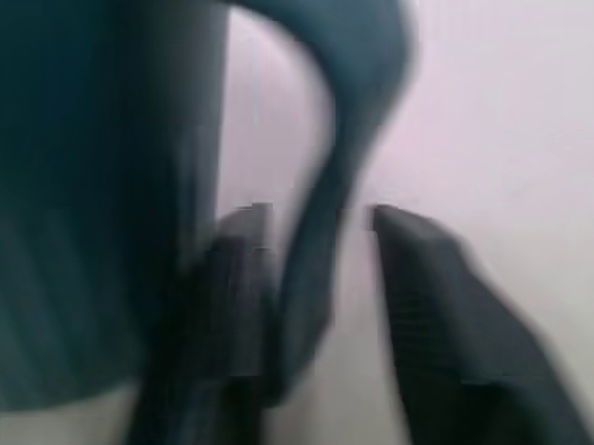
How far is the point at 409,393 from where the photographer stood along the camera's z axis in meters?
0.077

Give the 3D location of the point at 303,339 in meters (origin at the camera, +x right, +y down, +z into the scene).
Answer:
(0.001, 0.018, 0.081)

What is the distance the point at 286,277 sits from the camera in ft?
0.251

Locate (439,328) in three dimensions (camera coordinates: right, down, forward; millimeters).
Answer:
(18, 13, 69)

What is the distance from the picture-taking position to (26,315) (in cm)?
7.4

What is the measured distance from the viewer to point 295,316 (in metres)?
0.082

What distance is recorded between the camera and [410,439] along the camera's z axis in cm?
7.8

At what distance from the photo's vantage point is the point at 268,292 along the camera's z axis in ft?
0.235

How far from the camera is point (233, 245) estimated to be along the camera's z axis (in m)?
0.074

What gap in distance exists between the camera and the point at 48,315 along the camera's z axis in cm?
7.6

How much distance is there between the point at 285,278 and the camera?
76 millimetres
